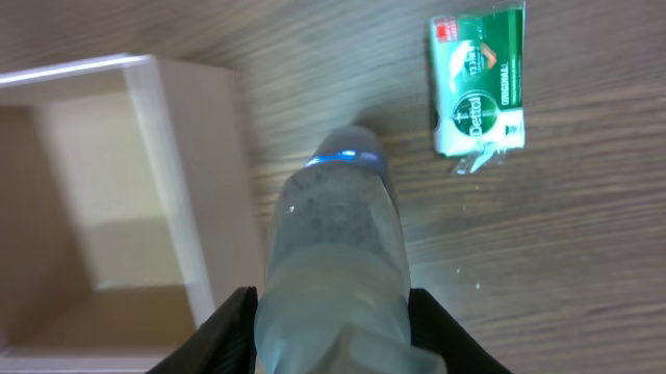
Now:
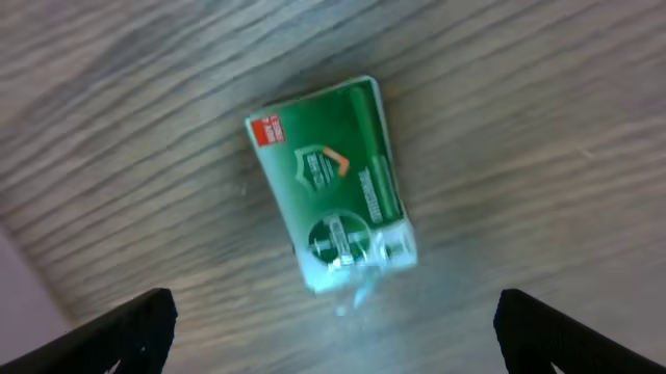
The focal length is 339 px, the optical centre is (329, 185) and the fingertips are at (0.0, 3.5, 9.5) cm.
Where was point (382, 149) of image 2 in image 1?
[520, 51]
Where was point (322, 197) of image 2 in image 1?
[472, 80]
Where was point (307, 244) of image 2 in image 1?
[452, 114]
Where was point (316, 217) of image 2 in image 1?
[464, 94]
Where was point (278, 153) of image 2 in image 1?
[449, 48]
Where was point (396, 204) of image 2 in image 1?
[520, 95]
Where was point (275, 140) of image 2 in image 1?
[450, 38]
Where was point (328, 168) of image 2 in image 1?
[481, 62]
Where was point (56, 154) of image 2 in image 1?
[291, 41]
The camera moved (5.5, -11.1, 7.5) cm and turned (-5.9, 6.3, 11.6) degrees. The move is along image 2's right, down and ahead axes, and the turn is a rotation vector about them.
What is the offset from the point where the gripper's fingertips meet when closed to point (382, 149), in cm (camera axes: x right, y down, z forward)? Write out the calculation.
Same point in image 1: (520, 51)
Lens distortion: small
With the camera's turn undone = (520, 51) rotated by (5.9, -6.3, -11.6) degrees = (449, -16)
Parallax in y = -16 - 149 = -165 px
Pixels from centre = -16 - 185 = -201 px
Depth = (focal length × move down - pixels from centre × move ahead) / parallax = (339 × (-11.1) - (-201) × 7.5) / (-165) = (-3762.9 - (-1507.5)) / (-165) = -2255.4 / (-165) = 13.7 cm
Right of the camera = (x - centre x) × depth / focal length = (382 - 329) × 13.7 / 339 = 2.1 cm
Down from the camera = (y - centre y) × depth / focal length = (149 - 185) × 13.7 / 339 = -1.5 cm
From the fingertips = (right, down, depth) - fingertips = (2.1, -1.5, 13.7) - (0.0, 3.5, 9.5) = (2.1, -5.0, 4.2) cm
Would the fingertips close on that exact spot? no
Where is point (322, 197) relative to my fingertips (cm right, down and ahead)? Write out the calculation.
Same point in image 1: (472, 80)
Lens distortion: small
With the camera's turn undone = (472, 80) rotated by (5.9, -6.3, -11.6) degrees = (408, 22)
Parallax in y = 22 - 197 = -175 px
Pixels from centre = 22 - 185 = -163 px
Depth = (focal length × move down - pixels from centre × move ahead) / parallax = (339 × (-11.1) - (-163) × 7.5) / (-175) = (-3762.9 - (-1222.5)) / (-175) = -2540.4 / (-175) = 14.5 cm
Right of the camera = (x - centre x) × depth / focal length = (322 - 329) × 14.5 / 339 = -0.3 cm
Down from the camera = (y - centre y) × depth / focal length = (197 - 185) × 14.5 / 339 = 0.5 cm
From the fingertips = (right, down, depth) - fingertips = (-0.3, 0.5, 14.5) - (0.0, 3.5, 9.5) = (-0.3, -3.0, 5.0) cm
Would the fingertips close on that exact spot? no
